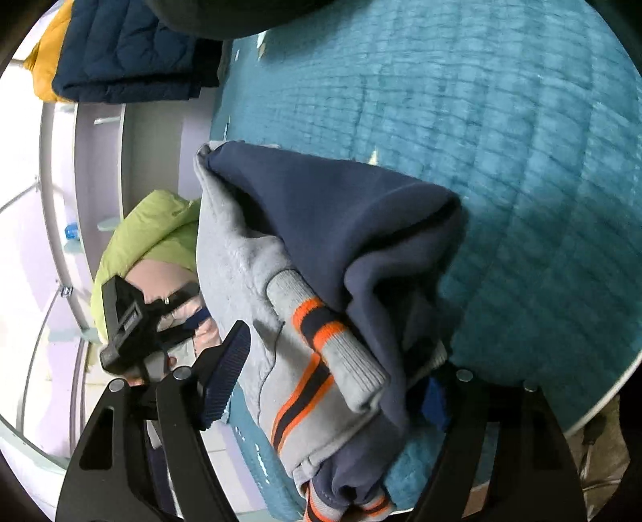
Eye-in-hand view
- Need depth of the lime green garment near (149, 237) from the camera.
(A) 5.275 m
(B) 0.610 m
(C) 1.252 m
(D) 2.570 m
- B
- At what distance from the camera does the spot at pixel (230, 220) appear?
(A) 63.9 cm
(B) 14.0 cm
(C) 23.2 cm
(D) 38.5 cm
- B
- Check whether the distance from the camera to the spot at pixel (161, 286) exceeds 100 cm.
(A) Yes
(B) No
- B
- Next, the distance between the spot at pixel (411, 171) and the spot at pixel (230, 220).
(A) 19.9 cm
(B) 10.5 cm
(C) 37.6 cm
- B
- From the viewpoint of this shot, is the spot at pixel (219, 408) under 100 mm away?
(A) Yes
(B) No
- A
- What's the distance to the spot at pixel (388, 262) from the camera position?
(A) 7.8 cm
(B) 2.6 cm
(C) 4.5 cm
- A
